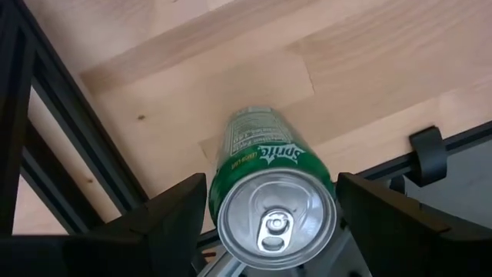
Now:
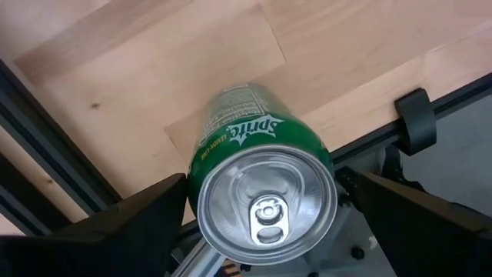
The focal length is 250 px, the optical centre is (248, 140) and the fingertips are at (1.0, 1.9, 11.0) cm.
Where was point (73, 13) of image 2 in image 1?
[134, 38]
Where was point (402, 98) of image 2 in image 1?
[416, 134]
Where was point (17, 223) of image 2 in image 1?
[61, 220]
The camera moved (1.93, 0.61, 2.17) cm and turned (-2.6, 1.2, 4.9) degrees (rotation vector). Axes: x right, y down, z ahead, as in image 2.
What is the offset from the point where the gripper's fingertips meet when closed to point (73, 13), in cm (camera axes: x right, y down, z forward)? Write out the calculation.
Match in image 1: (134, 38)
Lens distortion: small
Without the rotation = (134, 38) rotated by (2.6, -1.2, -4.9) degrees = (116, 34)
Shift in x = 116 - 73 = 43 px
Pixels from centre = 116 - 248 = -132 px
Depth = (focal length · move right - pixels from centre · move ahead) / shift = (250 · 1.93 - (-132) · 2.17) / 43 = (482.5 - (-286.44)) / 43 = 768.94 / 43 = 17.9 cm
Right of the camera ≈ -12.7 cm
Down from the camera ≈ -9.2 cm
From the fingertips = (right, down, depth) - fingertips = (-12.7, -9.2, 17.9) - (1.0, 1.9, 11.0) = (-13.7, -11.1, 6.9) cm
Is that point where the fingertips would close? no
